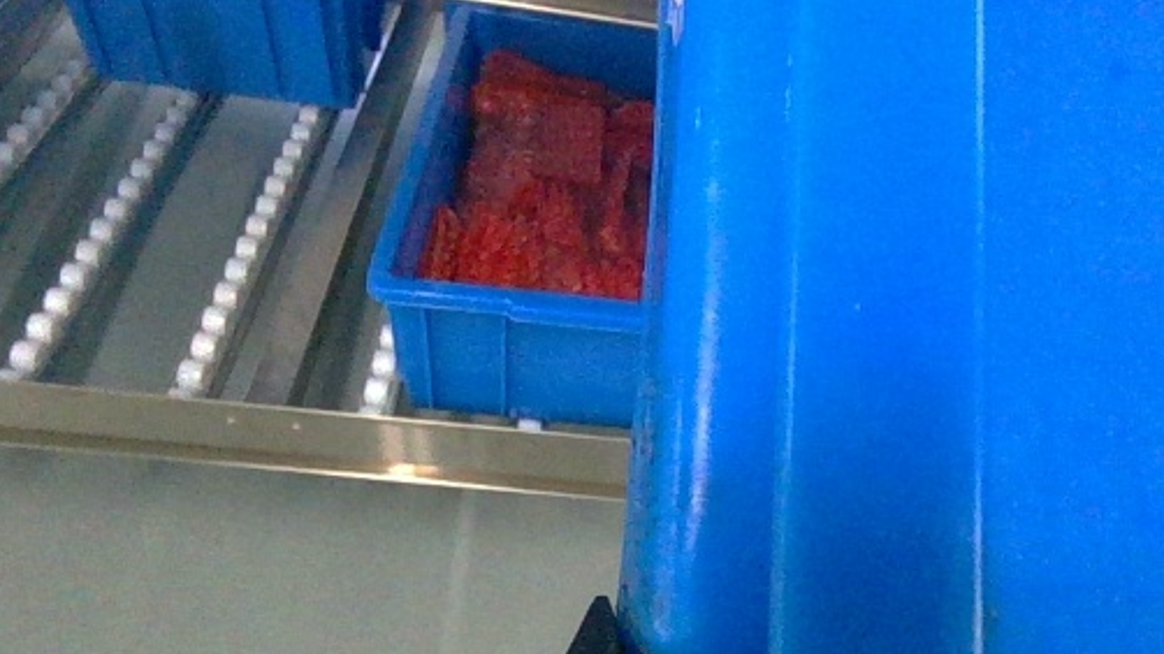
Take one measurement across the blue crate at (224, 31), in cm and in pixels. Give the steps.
Actual span: about 32.4 cm
Edge pixels: (70, 8), (366, 52)
Apparent span = sqrt((366 - 70)^2 + (52 - 8)^2) = 299 px
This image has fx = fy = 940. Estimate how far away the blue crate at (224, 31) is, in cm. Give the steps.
Depth = focal length * actual span / apparent span = 940 * 32.4 / 299 = 101.9 cm
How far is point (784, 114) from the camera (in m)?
0.070
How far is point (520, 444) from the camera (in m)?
0.833
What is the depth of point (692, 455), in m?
0.069
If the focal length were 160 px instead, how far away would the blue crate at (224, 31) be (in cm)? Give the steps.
Depth = focal length * actual span / apparent span = 160 * 32.4 / 299 = 17.3 cm
